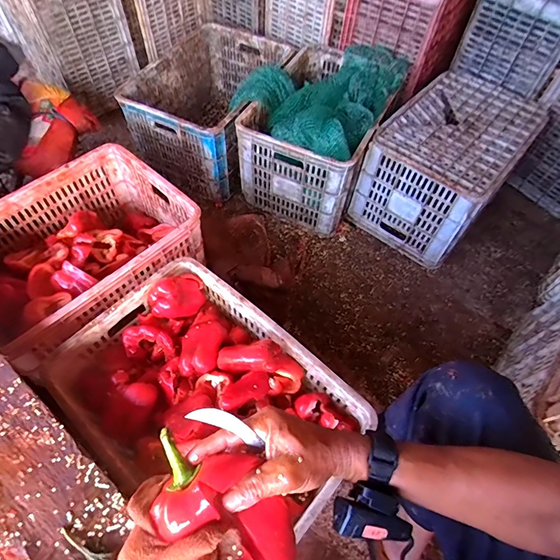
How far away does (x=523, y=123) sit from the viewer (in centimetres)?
111.2

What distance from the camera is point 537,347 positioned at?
85.0 cm

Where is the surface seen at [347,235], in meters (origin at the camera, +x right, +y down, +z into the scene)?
(0.216, -0.136, 1.208)

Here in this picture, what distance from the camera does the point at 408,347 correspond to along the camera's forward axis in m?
1.014

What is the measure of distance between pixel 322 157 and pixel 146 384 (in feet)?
2.253

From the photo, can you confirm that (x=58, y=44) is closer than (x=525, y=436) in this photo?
No

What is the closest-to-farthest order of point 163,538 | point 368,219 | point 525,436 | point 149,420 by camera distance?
point 163,538 < point 525,436 < point 149,420 < point 368,219

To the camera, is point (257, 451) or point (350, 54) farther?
point (350, 54)

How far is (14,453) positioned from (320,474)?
435mm

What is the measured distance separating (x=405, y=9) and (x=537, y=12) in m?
0.345

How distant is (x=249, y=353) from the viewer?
0.641m

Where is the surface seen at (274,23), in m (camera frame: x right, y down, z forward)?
(-0.022, -0.932, 1.428)

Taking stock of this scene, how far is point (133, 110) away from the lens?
1.121 meters

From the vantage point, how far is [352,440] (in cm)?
36.1

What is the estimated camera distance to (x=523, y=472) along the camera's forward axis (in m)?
0.343

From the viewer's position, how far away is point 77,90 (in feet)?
4.499

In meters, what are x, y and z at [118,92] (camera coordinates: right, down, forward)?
(-0.486, -0.557, 1.145)

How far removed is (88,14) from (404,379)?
151.1 centimetres

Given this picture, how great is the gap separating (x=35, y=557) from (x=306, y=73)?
1.456m

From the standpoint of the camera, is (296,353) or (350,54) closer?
(296,353)

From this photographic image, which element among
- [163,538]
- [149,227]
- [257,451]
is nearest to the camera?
[163,538]

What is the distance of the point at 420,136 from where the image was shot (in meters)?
1.060

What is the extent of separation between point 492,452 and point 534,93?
121.3cm
